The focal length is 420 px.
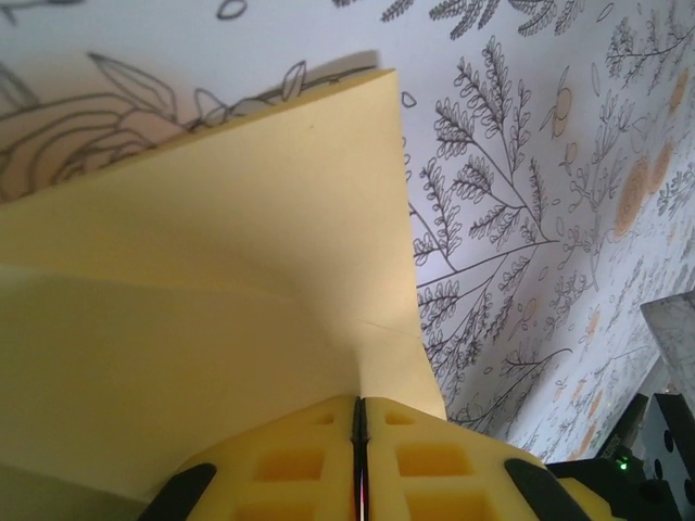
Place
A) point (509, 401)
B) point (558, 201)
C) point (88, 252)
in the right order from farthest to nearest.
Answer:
point (509, 401), point (558, 201), point (88, 252)

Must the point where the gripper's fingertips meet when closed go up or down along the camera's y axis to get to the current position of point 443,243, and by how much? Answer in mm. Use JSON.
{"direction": "up", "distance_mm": 38}

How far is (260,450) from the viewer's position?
6.8 cm

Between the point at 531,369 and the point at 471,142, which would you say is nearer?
the point at 471,142

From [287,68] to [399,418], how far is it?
2.47 inches

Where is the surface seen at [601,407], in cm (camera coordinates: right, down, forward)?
(18.6, 10.9, 31.1)

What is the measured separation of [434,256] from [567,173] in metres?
0.070

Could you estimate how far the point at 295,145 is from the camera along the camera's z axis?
6.2 cm

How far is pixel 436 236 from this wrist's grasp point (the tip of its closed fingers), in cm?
4.4

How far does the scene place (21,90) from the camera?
0.041m

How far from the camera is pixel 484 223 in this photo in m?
0.110

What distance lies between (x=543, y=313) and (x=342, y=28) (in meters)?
0.136

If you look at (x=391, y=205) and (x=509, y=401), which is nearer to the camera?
(x=391, y=205)

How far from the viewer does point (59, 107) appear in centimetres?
4.3

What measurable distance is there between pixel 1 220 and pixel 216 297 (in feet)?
0.086

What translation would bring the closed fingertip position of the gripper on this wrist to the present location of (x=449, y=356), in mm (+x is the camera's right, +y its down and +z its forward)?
(26, -7, 25)

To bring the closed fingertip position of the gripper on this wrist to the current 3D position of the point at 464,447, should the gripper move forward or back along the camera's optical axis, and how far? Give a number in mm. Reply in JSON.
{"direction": "back", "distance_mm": 26}

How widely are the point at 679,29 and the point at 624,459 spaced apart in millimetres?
360

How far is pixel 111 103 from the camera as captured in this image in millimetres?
46

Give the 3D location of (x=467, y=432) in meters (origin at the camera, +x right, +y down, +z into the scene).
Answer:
(0.020, 0.029, 0.072)

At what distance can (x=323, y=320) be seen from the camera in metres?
0.077

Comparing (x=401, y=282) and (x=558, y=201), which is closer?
(x=401, y=282)

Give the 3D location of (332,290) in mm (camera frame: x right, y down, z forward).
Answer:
(-3, 5, 77)

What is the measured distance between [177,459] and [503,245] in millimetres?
97

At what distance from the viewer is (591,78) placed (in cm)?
12.9

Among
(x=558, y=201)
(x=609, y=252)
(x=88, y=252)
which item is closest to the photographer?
(x=88, y=252)

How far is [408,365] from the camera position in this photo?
0.103 m
